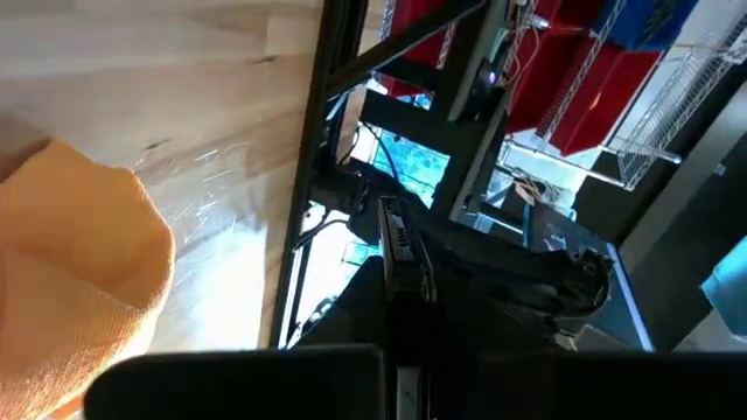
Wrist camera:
Which vertical rule-of-thirds line is the cloth seen at (x=86, y=238) farther from: right or left?
Right
If the robot shifts sideways to the camera's left, does it go away from or toward the cloth seen at (x=86, y=238)?
Toward
